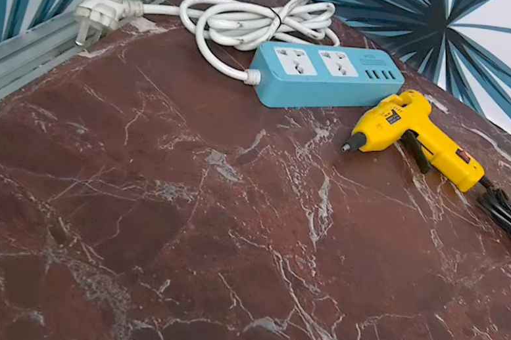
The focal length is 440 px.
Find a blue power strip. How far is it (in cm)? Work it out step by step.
Pixel: (306, 74)
Edges: (327, 46), (327, 106)
Apparent size = 106 - 46 = 60 px
Physical size ≈ 5.7 cm
Depth = focal length · physical size / apparent size = 440 · 5.7 / 60 = 41.8 cm
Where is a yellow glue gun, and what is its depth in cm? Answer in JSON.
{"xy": [398, 121], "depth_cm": 41.4}
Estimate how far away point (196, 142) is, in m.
0.338
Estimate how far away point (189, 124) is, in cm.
34.6
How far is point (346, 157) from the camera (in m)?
0.396
